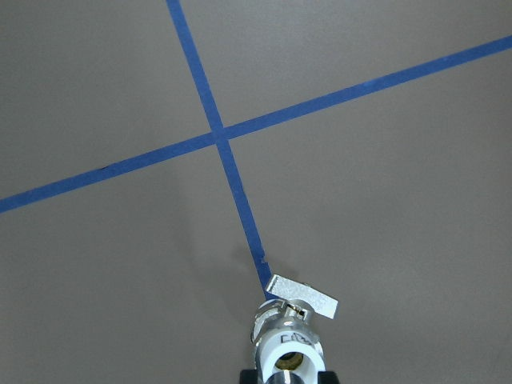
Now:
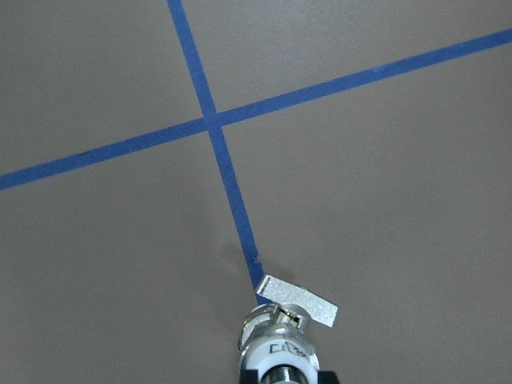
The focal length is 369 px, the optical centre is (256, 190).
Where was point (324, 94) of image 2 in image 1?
[321, 108]
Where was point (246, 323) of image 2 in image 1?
[256, 317]
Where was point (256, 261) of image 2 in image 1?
[263, 261]
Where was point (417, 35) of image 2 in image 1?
[404, 51]
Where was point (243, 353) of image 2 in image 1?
[257, 344]
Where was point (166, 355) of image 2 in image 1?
[185, 348]
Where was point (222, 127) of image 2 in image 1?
[229, 140]
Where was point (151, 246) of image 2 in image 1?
[168, 251]
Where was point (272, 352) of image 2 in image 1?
[283, 342]
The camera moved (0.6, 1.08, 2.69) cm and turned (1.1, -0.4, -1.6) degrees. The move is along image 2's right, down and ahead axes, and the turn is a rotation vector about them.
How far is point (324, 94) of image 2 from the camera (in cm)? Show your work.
Match in image 1: (321, 108)
Lens distortion: small
Without the rotation = (321, 108) rotated by (-1.1, 0.4, 1.6) degrees = (326, 117)
Disparity in y = 117 − 94 = 23 px
Pixels from centre = 117 − 190 = -73 px
Depth = (focal length × move down − pixels from centre × move ahead) ÷ disparity = (369 × 1.08 − (-73) × 2.69) ÷ 23 = (398.52 − (-196.37)) ÷ 23 = 594.89 ÷ 23 = 25.9 cm
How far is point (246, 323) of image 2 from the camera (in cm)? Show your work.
Match in image 1: (256, 317)
Lens distortion: small
Without the rotation = (256, 317) rotated by (-1.1, 0.4, 1.6) degrees = (255, 325)
Disparity in x = 255 − 246 = 9 px, too small to triangulate
Depth ≈ 22.7 cm
